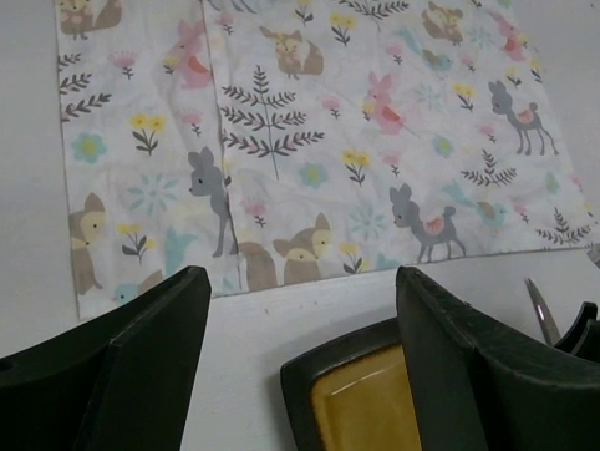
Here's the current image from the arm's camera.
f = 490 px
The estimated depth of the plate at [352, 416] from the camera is 384mm.
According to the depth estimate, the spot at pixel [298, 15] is 519mm from the camera.
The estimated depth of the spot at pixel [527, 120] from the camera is 576mm.
